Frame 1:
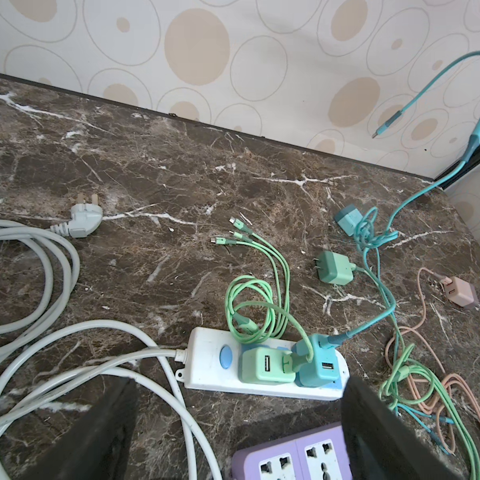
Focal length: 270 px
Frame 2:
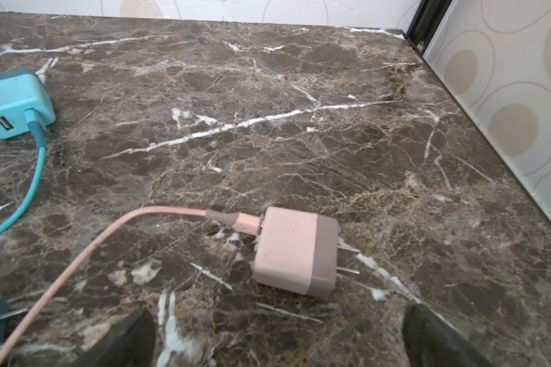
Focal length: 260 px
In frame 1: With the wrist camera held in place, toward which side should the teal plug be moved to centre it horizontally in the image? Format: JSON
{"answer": "left"}
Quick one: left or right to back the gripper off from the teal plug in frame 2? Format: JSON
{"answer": "right"}
